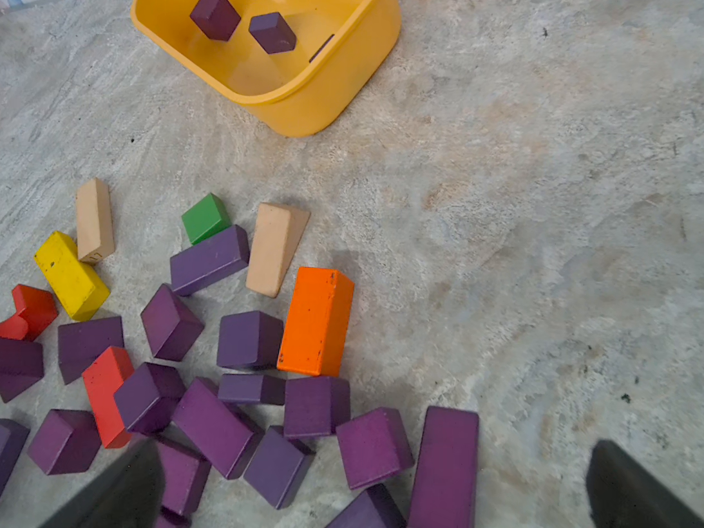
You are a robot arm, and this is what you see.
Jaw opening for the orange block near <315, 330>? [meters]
0.039m
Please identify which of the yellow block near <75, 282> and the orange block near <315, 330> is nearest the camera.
the orange block
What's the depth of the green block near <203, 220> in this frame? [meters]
0.360m
